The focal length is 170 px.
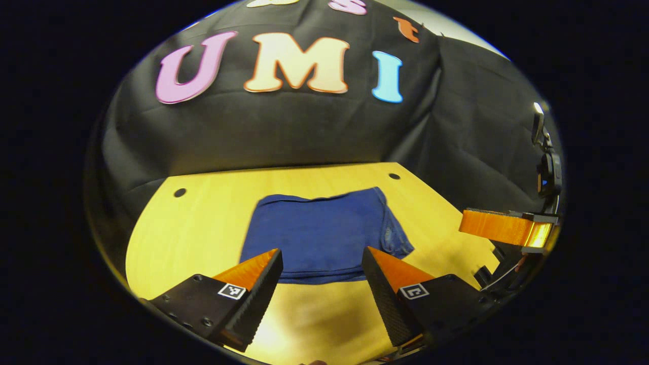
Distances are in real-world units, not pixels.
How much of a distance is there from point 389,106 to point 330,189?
0.462 m

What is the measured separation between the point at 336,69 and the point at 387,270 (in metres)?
0.616

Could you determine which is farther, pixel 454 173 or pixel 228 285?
pixel 454 173

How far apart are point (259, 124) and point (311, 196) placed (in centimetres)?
31.0

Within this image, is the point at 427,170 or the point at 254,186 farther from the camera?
the point at 427,170

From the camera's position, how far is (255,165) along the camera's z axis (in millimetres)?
555

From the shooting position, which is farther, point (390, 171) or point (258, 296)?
point (390, 171)

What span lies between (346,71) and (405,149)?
1.635 feet

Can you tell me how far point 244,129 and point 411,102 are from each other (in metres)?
0.703

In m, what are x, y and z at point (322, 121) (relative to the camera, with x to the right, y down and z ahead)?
(-0.008, -0.254, 0.525)

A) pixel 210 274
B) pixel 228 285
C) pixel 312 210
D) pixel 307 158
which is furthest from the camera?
pixel 307 158

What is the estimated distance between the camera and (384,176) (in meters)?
0.634

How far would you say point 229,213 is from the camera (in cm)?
37.3

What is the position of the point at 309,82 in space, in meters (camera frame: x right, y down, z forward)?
(-0.050, -0.381, 0.427)

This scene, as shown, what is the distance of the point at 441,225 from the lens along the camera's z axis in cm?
40.1

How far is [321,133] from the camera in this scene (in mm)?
553

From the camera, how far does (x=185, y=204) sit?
1.189 feet

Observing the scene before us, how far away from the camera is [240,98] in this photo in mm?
379

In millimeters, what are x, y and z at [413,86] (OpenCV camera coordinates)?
(409, -514, 524)

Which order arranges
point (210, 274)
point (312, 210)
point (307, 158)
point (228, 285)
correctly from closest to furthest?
point (228, 285)
point (210, 274)
point (312, 210)
point (307, 158)

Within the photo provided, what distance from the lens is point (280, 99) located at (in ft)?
1.416

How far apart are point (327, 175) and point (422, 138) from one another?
1.834 feet

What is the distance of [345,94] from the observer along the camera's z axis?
1.606 ft
